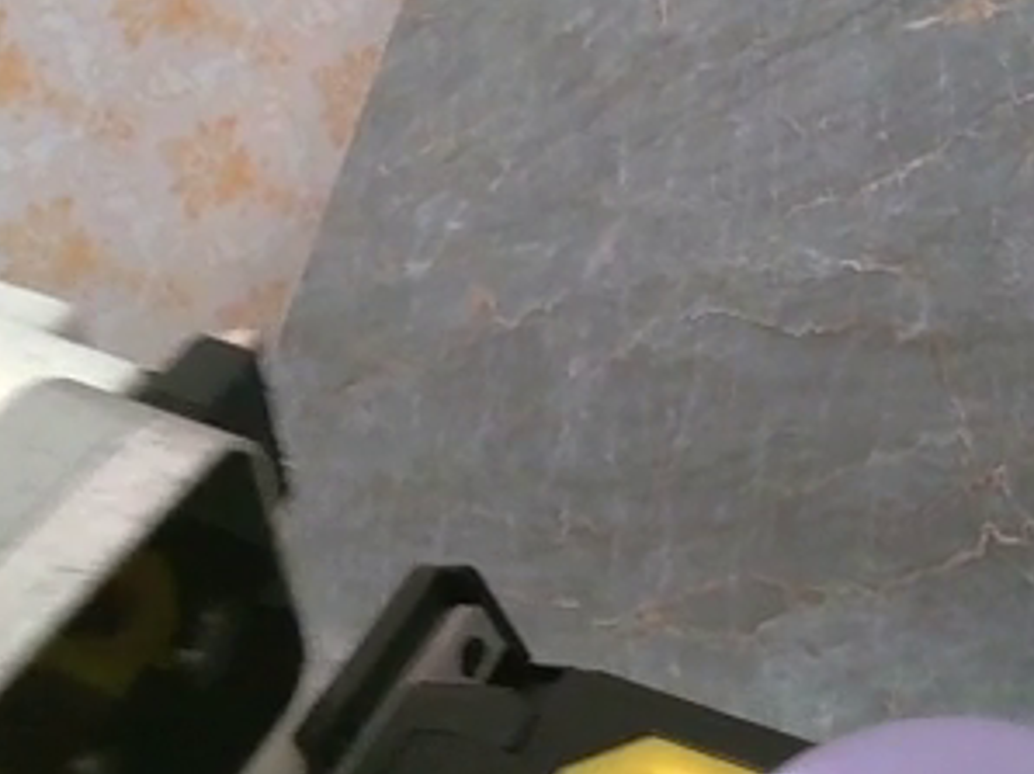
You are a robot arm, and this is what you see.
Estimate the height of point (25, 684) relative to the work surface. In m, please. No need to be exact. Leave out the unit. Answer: 0.25
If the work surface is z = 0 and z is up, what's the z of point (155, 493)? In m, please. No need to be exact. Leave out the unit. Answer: 0.24
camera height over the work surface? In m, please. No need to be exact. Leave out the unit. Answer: 0.29
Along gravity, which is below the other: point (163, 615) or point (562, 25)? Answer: point (562, 25)
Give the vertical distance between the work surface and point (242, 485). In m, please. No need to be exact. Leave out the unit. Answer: 0.23
